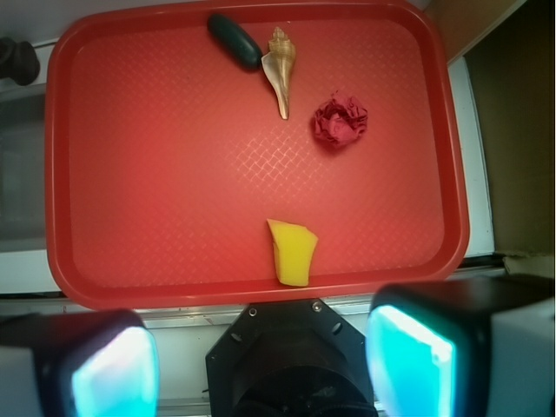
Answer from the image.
<question>What is the depth value of pixel [304, 28]? A rough figure will do.</question>
<answer>12 in.</answer>
<question>Camera distance of pixel [341, 149]? A rough figure will do.</question>
<answer>12 in.</answer>
<question>Estimate the real-world distance between pixel [341, 149] and pixel [304, 28]. A rough figure will do.</question>
<answer>6 in.</answer>
<question>How far away from the viewer does pixel [377, 116] sit? A rough figure will do.</question>
<answer>12 in.</answer>
<question>Along the viewing direction, how far away is pixel [412, 149]? A rough figure will do.</question>
<answer>12 in.</answer>
